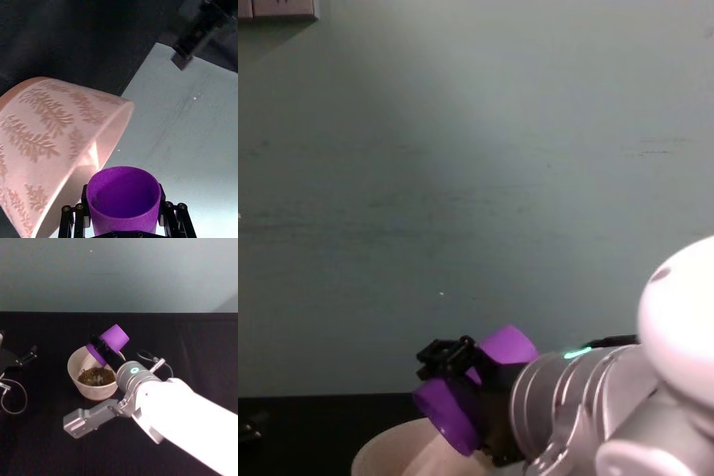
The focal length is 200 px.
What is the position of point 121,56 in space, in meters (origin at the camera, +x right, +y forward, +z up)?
(0.004, 0.326, 0.104)

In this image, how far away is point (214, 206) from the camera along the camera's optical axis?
2.249 feet

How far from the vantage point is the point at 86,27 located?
19.1cm

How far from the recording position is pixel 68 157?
0.103m

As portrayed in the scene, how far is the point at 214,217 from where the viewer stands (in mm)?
679

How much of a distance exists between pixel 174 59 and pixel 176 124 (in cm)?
56.7

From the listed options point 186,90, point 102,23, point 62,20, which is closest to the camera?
point 62,20

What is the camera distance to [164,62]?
0.798 meters

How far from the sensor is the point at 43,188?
0.102m

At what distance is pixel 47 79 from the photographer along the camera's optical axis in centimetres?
15.4

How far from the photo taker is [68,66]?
19.9 cm

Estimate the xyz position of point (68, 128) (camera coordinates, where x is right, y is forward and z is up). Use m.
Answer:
(-0.029, 0.112, -0.006)

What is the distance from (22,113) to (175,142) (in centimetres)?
67.4

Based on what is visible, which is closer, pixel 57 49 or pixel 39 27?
pixel 39 27

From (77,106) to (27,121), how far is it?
3.2cm

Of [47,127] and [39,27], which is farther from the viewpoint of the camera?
[39,27]

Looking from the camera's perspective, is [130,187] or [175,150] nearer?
[130,187]

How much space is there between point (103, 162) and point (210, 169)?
60.7cm

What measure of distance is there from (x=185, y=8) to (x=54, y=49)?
2.216 ft

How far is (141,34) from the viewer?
351mm

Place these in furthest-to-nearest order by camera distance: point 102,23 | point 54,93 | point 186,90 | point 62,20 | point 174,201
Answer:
point 186,90
point 174,201
point 102,23
point 62,20
point 54,93

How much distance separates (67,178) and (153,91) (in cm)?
70.8

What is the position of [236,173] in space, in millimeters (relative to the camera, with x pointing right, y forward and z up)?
(413, 702, -191)
